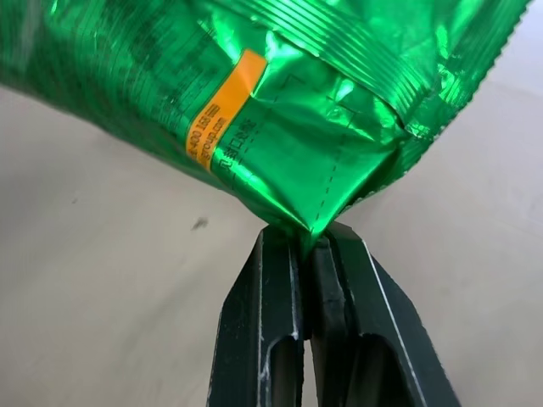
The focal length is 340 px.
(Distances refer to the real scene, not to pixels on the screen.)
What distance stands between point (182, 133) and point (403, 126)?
5.7 centimetres

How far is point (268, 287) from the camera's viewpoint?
2.53 inches

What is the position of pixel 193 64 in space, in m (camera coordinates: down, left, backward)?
(-0.037, 0.019, -0.088)

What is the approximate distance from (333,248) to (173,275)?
0.392 feet

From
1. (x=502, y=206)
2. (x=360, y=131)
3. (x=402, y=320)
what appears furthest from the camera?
(x=502, y=206)

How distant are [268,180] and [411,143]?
38 mm

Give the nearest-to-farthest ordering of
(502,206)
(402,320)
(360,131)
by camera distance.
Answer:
(402,320) < (360,131) < (502,206)

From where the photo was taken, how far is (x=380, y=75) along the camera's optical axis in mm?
85

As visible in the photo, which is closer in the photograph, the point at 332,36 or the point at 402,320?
the point at 402,320

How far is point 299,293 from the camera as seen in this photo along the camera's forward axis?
0.063 m

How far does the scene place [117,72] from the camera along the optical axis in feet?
0.296

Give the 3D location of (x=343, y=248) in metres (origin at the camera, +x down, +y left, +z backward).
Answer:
(0.010, -0.017, -0.074)

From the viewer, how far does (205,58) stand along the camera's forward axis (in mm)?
88

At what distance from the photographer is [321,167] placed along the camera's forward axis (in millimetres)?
81

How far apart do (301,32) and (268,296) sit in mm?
67

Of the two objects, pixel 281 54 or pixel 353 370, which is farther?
pixel 281 54

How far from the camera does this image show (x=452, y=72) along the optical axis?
0.302 feet

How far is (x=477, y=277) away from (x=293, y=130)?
4.83 inches

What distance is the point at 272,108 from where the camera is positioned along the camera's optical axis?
8.7 centimetres

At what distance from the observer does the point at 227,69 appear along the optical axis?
0.287ft

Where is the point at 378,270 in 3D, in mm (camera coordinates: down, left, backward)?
(14, -23, -68)

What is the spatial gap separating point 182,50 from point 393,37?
2.19 inches

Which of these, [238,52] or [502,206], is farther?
[502,206]
